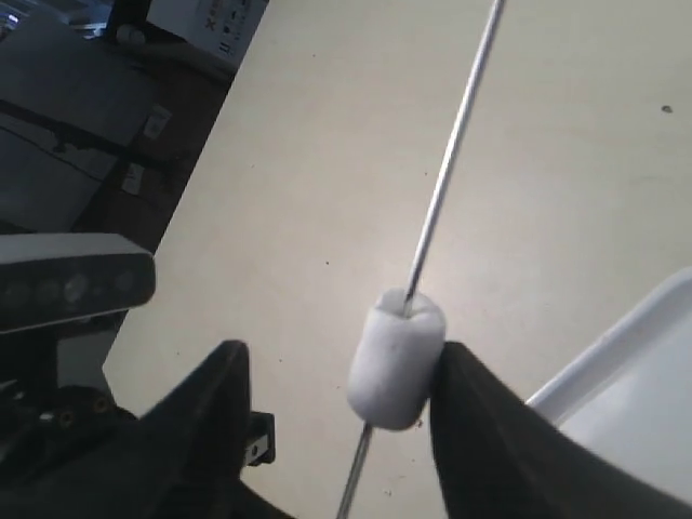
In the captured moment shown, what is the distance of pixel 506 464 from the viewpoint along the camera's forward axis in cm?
7.5

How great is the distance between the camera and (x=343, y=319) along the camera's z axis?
18.72 inches

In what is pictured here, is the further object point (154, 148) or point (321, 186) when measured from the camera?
point (154, 148)

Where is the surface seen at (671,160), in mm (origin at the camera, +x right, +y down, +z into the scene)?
(189, -44, 310)

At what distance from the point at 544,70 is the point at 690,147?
127 millimetres

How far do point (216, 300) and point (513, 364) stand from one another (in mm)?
414

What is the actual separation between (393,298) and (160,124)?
5.896ft

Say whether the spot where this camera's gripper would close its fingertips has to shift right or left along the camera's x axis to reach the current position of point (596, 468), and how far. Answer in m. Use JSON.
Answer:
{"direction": "right", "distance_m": 0.034}

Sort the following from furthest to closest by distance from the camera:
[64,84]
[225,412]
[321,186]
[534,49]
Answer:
[64,84] → [321,186] → [534,49] → [225,412]

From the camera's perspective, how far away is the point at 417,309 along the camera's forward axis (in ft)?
0.383

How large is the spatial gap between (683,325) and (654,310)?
1.5cm

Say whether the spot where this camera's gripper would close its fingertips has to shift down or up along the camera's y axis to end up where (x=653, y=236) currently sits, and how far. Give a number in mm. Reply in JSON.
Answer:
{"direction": "up", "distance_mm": 32}

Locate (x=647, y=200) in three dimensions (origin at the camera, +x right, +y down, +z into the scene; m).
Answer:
(0.176, -0.021, 0.313)

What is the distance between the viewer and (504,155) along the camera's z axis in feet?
1.314

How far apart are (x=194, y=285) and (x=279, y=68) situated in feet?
1.043

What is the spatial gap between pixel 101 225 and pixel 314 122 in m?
1.362

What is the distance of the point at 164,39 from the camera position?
1559 mm

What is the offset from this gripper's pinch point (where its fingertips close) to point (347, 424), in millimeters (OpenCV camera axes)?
(3, 119, 312)

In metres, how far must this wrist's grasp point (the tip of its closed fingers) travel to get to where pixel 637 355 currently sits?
0.233

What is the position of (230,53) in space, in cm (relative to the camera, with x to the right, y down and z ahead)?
(-32.8, -53.0, 154.4)

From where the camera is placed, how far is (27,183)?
1.627 metres

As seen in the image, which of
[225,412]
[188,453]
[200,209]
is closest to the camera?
[188,453]

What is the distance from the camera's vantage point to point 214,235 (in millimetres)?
722

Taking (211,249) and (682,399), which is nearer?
(682,399)

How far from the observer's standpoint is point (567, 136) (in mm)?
366

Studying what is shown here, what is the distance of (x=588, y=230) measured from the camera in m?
0.334

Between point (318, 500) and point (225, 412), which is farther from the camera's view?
point (318, 500)
